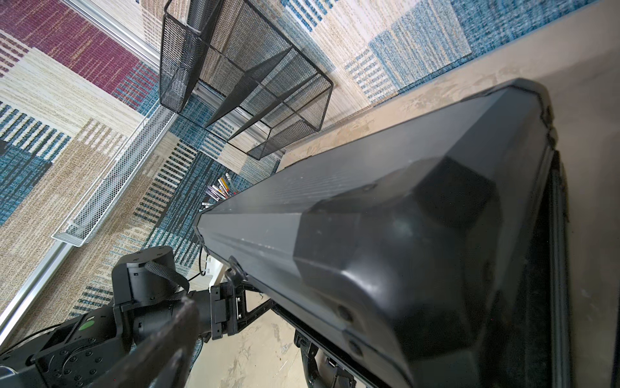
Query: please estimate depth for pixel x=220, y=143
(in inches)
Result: around 29.9 inches
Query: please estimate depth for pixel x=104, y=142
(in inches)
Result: around 23.0 inches
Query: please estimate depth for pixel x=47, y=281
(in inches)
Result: around 19.7 inches
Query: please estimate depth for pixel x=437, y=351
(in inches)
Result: around 2.0 inches
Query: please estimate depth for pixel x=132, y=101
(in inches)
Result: around 24.6 inches
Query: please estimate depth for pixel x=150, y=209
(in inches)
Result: around 25.0 inches
